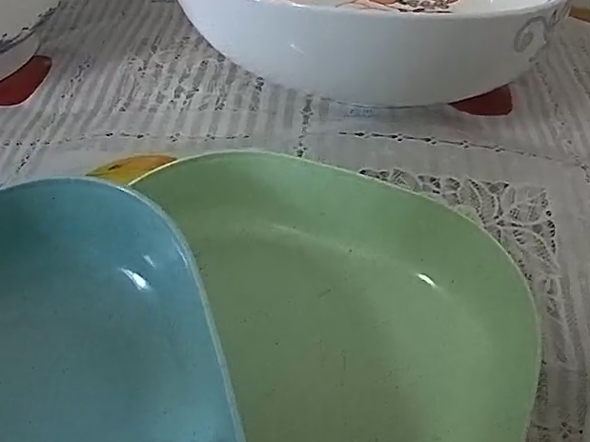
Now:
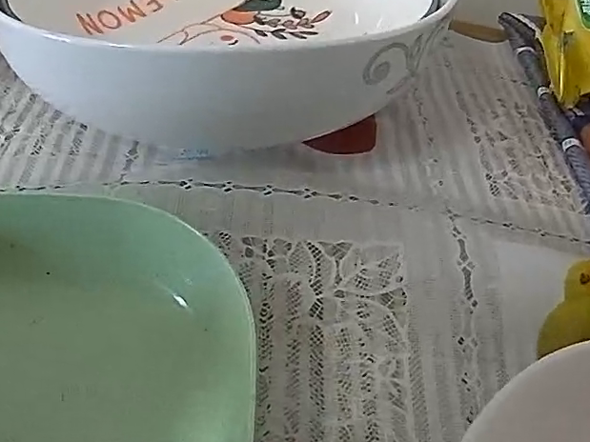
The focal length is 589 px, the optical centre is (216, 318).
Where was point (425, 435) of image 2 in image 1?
[578, 341]
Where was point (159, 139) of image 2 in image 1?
[332, 96]
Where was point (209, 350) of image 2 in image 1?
[403, 264]
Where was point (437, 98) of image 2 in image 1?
[558, 71]
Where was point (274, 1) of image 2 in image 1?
out of view
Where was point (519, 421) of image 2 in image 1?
out of view
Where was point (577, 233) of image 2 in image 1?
out of view
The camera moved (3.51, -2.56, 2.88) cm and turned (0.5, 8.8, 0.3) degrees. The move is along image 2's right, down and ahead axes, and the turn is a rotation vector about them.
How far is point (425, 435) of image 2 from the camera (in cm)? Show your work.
Match in image 1: (578, 341)
Lens distortion: too large to triangulate
Estimated depth ≈ 16.1 cm
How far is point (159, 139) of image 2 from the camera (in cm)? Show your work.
Match in image 1: (332, 96)
Lens distortion: too large to triangulate
Estimated depth ≈ 19.5 cm
